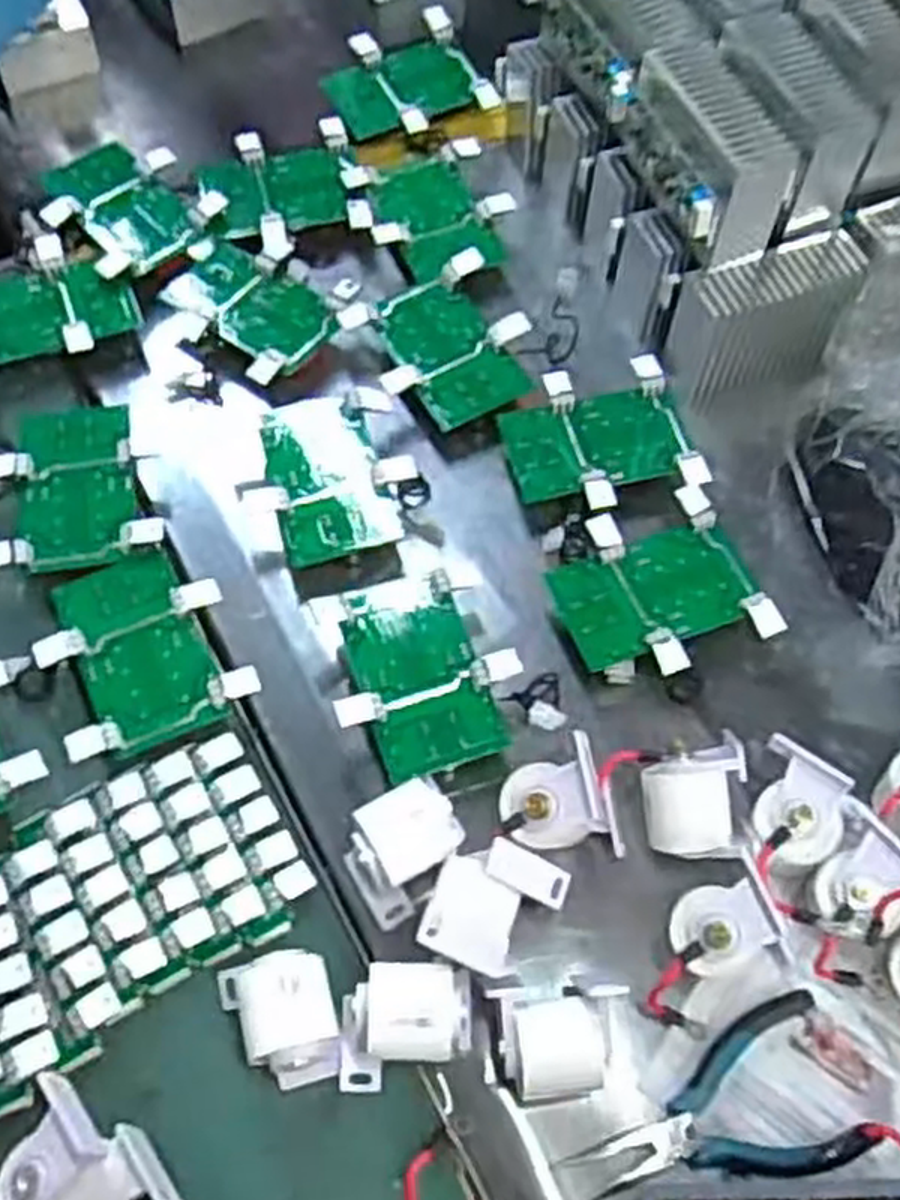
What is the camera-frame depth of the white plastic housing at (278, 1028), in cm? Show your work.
Edge pixels: (266, 953), (304, 1086)
Real span parallel to the image plane ≈ 6.9 cm
Span in the image = √((304 − 266)² + (1086 − 953)²) = 138 px
Focal length ≈ 1070 px
Distance = focal length × real span / span in the image = 1070 × 6.9 / 138 = 53.5 cm
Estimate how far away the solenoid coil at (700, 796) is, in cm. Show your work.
Edge pixels: (727, 734), (727, 858)
Real span parallel to the image plane ≈ 6.9 cm
Span in the image = 858 − 734 = 124 px
Distance = focal length × real span / span in the image = 1070 × 6.9 / 124 = 59.5 cm
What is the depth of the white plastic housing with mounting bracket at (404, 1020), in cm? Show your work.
Edge pixels: (342, 1025), (470, 1025)
Real span parallel to the image plane ≈ 6.3 cm
Span in the image = 470 − 342 = 128 px
Distance = focal length × real span / span in the image = 1070 × 6.3 / 128 = 52.7 cm
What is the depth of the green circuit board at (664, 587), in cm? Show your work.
Edge pixels: (552, 614), (783, 616)
Real span parallel to the image plane ≈ 14.1 cm
Span in the image = √((783 − 552)² + (616 − 614)²) = 231 px
Distance = focal length × real span / span in the image = 1070 × 14.1 / 231 = 65.3 cm
